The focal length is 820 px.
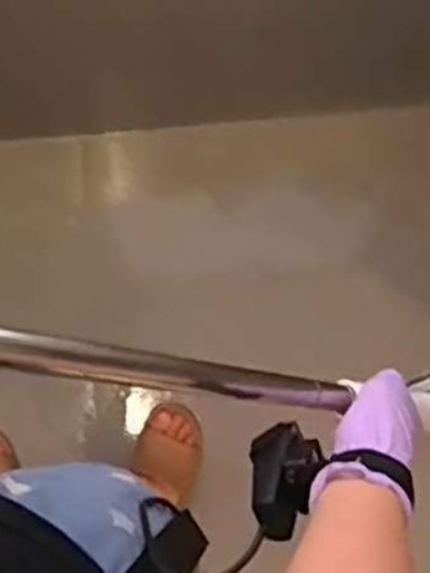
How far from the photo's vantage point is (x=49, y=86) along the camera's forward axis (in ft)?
3.98

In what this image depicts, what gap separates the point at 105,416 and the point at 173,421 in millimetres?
111

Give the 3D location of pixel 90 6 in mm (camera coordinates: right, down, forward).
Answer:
(-157, -353, 1019)

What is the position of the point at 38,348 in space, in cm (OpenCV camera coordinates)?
(-9.2, 3.2, 42.7)

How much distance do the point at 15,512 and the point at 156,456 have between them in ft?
2.82

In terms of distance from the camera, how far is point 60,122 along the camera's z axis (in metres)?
1.32

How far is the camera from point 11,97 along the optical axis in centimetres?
122.3

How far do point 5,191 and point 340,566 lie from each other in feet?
5.12

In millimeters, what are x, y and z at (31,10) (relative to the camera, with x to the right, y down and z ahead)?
(-224, -337, 986)

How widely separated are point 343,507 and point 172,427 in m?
0.84

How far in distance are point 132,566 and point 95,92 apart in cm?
93.9

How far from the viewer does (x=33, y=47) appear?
109.3cm

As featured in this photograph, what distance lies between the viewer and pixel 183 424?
1.31 m

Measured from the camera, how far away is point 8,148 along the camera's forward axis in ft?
5.92

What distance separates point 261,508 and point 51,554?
0.14 meters

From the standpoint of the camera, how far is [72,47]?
1.13 metres

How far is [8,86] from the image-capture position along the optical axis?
1.19 metres

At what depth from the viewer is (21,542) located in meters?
0.42
